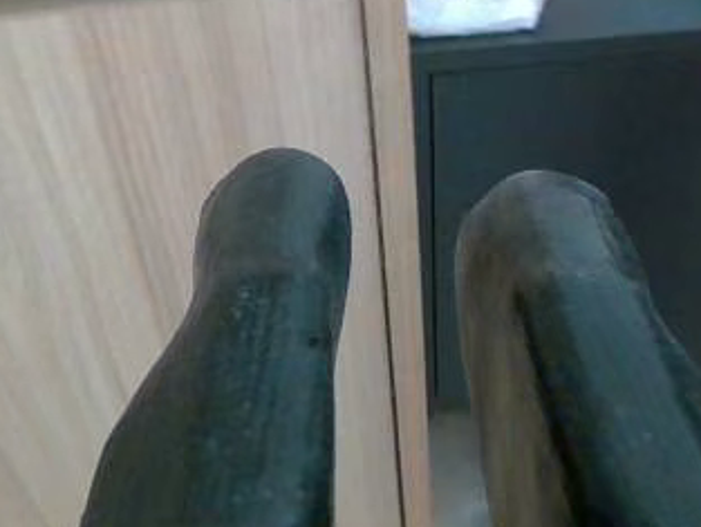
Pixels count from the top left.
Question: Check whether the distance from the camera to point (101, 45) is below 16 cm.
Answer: No.

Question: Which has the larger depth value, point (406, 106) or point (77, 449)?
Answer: Point (77, 449).

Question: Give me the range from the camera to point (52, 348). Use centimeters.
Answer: 45.6 cm.

